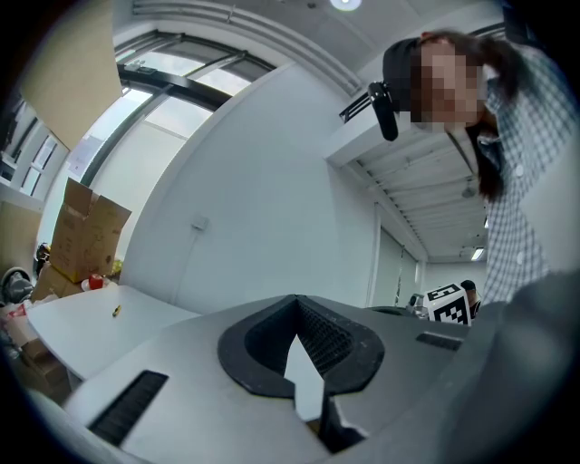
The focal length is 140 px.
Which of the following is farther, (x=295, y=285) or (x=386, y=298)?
(x=386, y=298)

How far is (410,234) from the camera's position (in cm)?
248.1

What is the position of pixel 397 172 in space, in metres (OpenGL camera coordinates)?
(1.402, 0.776, -1.493)

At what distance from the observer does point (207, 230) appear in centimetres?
76.5

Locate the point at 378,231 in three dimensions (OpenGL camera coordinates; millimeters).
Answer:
(1246, -19, -1807)

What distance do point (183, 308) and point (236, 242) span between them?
53.6 centimetres

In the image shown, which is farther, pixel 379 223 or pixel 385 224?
pixel 385 224

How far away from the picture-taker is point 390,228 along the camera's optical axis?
2.364 metres

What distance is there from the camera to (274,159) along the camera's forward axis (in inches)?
42.22

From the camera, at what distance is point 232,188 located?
87.4 centimetres

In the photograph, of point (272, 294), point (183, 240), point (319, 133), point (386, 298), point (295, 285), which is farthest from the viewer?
point (386, 298)

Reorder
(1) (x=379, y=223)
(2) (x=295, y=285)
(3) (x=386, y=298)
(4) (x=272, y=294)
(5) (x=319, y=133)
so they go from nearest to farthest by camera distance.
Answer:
(4) (x=272, y=294)
(2) (x=295, y=285)
(5) (x=319, y=133)
(1) (x=379, y=223)
(3) (x=386, y=298)

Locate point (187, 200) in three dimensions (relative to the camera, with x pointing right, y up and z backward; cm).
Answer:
(-65.7, 18.4, -71.5)

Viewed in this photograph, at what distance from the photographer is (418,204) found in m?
1.847

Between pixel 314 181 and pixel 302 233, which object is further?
pixel 314 181

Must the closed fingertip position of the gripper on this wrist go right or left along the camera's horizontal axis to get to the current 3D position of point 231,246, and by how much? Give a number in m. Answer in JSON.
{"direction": "left", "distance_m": 0.402}

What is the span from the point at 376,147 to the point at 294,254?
1.565 meters

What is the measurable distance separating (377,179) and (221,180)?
1.994 metres

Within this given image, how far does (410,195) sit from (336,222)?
1.551m

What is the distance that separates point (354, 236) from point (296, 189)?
34.68 inches

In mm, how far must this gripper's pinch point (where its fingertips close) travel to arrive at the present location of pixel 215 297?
869

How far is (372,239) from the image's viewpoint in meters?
1.749

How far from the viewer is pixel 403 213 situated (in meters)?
2.231

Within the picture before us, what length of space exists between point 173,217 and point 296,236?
0.868 metres

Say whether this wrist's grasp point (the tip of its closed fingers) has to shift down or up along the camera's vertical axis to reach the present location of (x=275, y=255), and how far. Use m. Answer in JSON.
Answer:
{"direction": "down", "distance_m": 0.127}

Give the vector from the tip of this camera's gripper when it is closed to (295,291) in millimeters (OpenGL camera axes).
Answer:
(15, -430, -913)

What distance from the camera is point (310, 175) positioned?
1.257 metres
